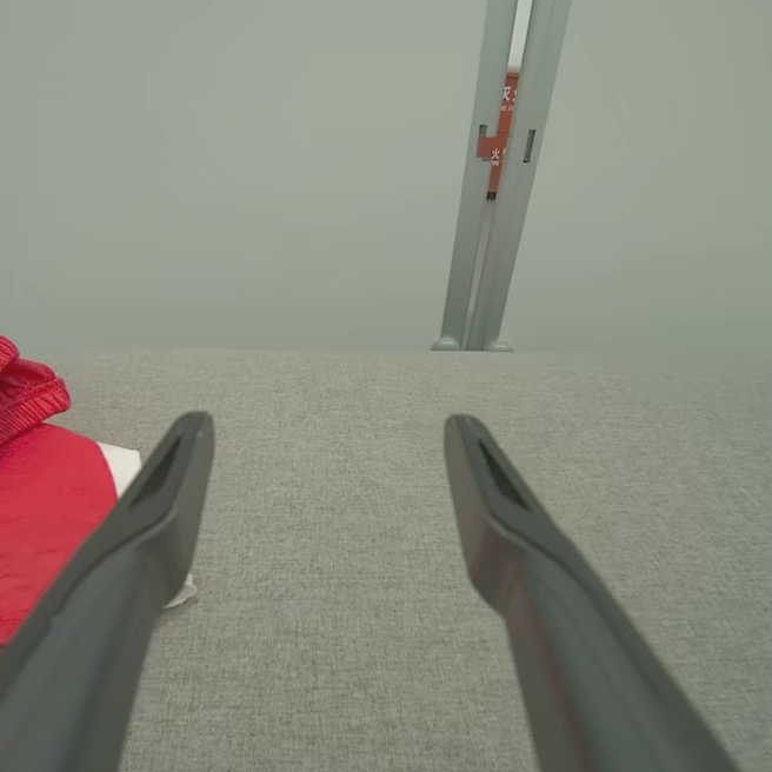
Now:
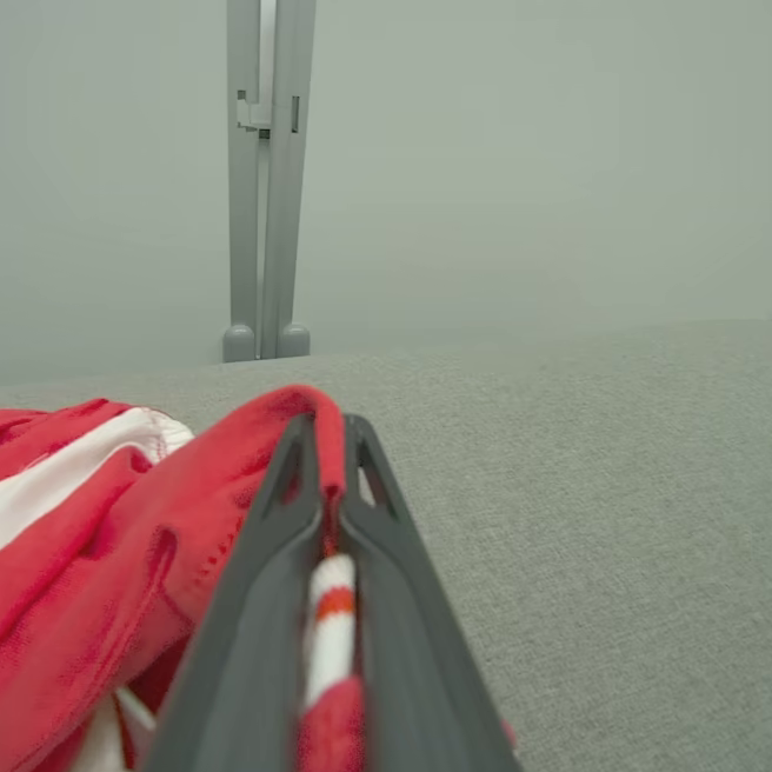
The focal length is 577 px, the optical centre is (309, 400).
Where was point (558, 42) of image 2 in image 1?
out of view
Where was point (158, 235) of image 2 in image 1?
[389, 250]
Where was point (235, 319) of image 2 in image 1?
[445, 332]
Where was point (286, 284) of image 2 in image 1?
[497, 302]
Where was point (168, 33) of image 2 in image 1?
[426, 76]
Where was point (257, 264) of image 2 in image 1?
[472, 281]
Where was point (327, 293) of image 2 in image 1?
[536, 314]
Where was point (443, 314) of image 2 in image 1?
[652, 345]
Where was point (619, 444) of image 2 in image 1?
out of view
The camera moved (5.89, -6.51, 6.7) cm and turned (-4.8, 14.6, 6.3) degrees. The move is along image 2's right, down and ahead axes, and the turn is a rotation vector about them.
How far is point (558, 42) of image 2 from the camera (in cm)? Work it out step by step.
Match in image 1: out of view, so can't triangulate
Estimated depth ≈ 61.9 cm
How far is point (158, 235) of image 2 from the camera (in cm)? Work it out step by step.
Match in image 1: (389, 250)
Lens distortion: small
With the camera's turn undone = (389, 250) rotated by (4.8, -14.6, -6.3) degrees = (221, 197)
Shift in x = 221 - 158 = 63 px
Pixels from centre = 221 - 309 = -88 px
Depth = (focal length * move right - pixels from centre * move ahead) / shift = (577 * 5.89 - (-88) * 6.7) / 63 = (3398.53 - (-589.6)) / 63 = 3988.13 / 63 = 63.3 cm
